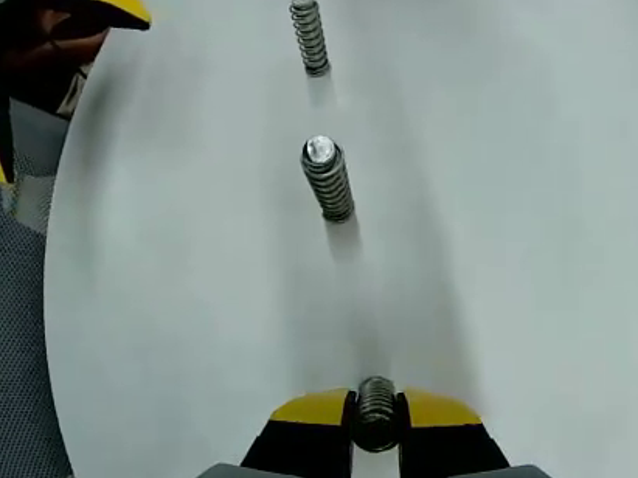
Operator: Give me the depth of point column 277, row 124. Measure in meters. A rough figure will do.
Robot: 0.19 m from the camera.
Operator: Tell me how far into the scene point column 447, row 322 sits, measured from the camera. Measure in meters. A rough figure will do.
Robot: 0.14 m.
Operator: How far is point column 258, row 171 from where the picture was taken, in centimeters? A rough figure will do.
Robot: It's about 18 cm away.
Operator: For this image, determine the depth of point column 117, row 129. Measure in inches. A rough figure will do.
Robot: Close to 9 in.
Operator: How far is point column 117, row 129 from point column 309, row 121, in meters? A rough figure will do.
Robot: Somewhere around 0.16 m.
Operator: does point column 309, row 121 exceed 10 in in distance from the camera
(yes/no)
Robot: No
